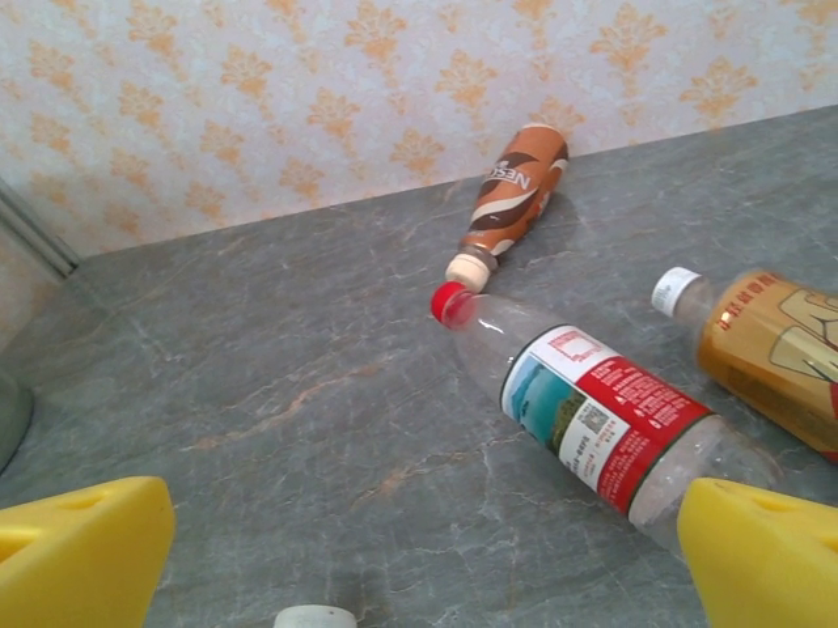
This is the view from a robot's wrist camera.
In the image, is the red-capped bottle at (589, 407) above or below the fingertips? In the image, the red-capped bottle at (589, 407) is above the fingertips.
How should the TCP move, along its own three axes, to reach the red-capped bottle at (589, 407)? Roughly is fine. The fingertips will meet the red-capped bottle at (589, 407) after a gripper-frame move of 80 mm to the right, 79 mm down and 134 mm forward.
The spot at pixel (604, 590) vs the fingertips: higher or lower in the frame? The spot at pixel (604, 590) is lower in the frame.
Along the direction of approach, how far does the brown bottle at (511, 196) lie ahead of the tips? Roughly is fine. The axial distance from the jaws to the brown bottle at (511, 196) is 342 mm.
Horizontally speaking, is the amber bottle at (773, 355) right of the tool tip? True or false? True
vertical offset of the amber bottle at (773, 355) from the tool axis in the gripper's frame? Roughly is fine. The up/down offset of the amber bottle at (773, 355) from the tool axis, in the gripper frame, is 52 mm down.
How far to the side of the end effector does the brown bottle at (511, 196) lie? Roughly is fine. The sideways correction needed to align the end effector with the brown bottle at (511, 196) is 70 mm to the right.
